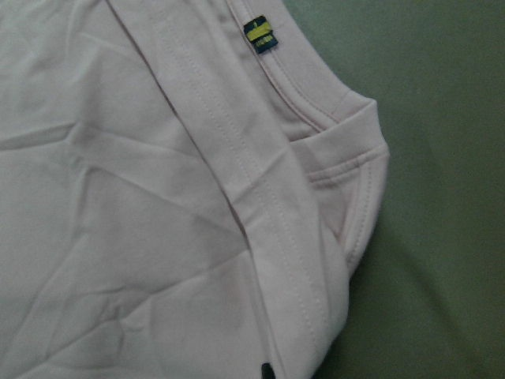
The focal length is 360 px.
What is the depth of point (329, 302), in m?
0.154
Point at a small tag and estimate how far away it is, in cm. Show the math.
Location: (258, 31)
Opposite edges: (252, 21), (269, 49)
Apparent span = sqrt((269 - 252)**2 + (49 - 21)**2) = 33 px
Real span ~ 1.7 cm
Depth = focal length * real span / apparent span = 360 * 1.7 / 33 = 18.5 cm
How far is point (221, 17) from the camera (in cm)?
18.2
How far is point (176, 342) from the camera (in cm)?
17.0
